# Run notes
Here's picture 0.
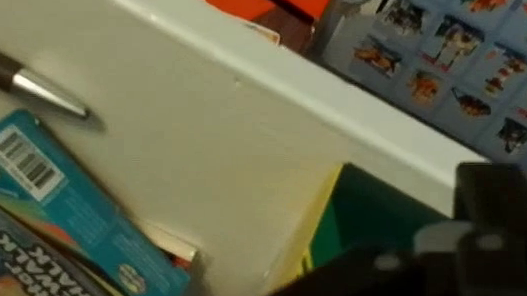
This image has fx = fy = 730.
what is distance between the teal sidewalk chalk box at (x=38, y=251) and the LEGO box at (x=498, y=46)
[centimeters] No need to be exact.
about 29cm
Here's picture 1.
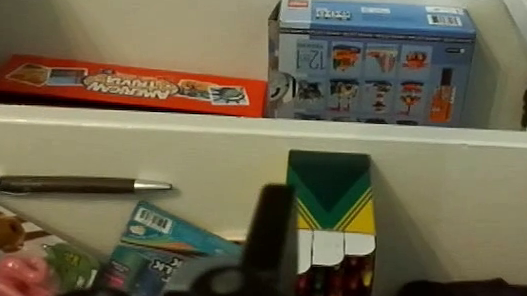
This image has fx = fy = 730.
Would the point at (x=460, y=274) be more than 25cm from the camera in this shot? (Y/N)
Y
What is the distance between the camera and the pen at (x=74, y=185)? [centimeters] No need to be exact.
about 51cm
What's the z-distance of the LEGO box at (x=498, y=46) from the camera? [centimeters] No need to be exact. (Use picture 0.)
about 42cm
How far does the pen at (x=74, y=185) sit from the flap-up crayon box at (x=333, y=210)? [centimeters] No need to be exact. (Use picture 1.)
about 18cm
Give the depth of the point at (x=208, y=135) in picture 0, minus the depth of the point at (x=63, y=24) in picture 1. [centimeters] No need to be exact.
-53cm
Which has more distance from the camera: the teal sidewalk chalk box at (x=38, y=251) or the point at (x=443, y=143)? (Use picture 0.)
the teal sidewalk chalk box at (x=38, y=251)
